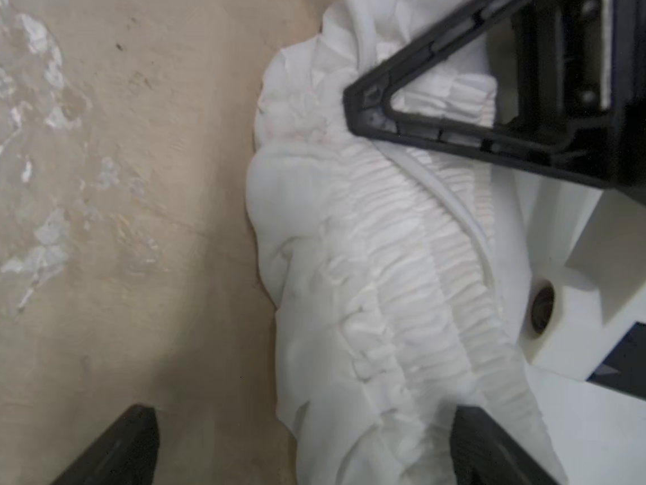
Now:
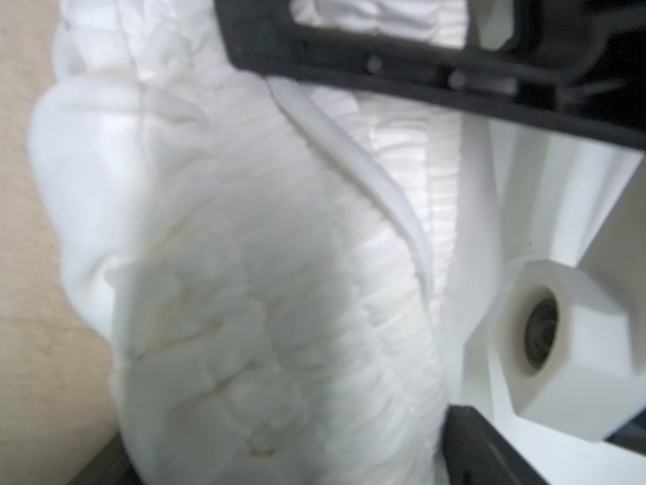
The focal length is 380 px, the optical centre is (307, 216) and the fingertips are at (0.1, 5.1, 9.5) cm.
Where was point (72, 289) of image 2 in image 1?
[263, 264]
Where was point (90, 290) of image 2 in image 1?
[273, 264]
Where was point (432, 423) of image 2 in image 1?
[478, 358]
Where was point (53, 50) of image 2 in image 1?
[254, 127]
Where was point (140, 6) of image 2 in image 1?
[299, 99]
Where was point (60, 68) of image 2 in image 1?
[259, 137]
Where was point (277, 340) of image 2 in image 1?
[381, 295]
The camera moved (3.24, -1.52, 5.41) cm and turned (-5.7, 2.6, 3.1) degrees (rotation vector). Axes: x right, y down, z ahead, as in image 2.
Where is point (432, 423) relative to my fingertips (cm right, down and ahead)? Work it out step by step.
In image 1: (478, 358)
Lens distortion: small
With the camera's turn undone = (478, 358) rotated by (5.7, -2.6, -3.1) degrees = (459, 306)
Shift in y = 306 - 423 = -117 px
Pixels from centre = 306 - 216 = 90 px
Depth = (focal length · move down - pixels from centre · move ahead) / shift = (380 · (-1.52) - 90 · 5.41) / (-117) = (-577.6 - 486.9) / (-117) = -1064.5 / (-117) = 9.1 cm
Right of the camera ≈ 3.0 cm
Down from the camera ≈ 4.6 cm
From the fingertips = (right, down, depth) - fingertips = (3.0, 4.6, 9.1) - (0.1, 5.1, 9.5) = (2.9, -0.5, -0.4) cm
Between the fingers? maybe
